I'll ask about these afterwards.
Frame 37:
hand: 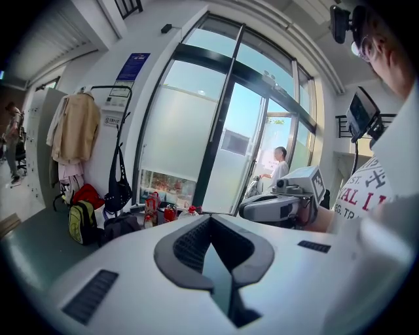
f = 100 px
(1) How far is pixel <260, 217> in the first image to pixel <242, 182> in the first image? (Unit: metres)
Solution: 1.62
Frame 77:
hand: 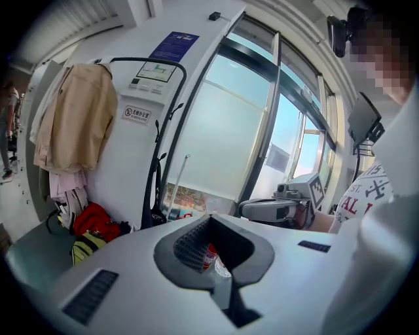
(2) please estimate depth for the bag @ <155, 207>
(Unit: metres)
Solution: 0.59
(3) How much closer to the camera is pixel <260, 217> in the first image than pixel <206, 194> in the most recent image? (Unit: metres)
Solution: 1.14
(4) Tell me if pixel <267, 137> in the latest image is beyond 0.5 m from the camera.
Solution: Yes.
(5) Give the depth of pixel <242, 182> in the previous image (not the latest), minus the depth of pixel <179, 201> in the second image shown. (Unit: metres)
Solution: 0.37
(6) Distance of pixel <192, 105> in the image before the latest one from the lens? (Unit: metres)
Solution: 1.30
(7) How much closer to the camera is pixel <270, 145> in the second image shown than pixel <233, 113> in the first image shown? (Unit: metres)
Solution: 0.21
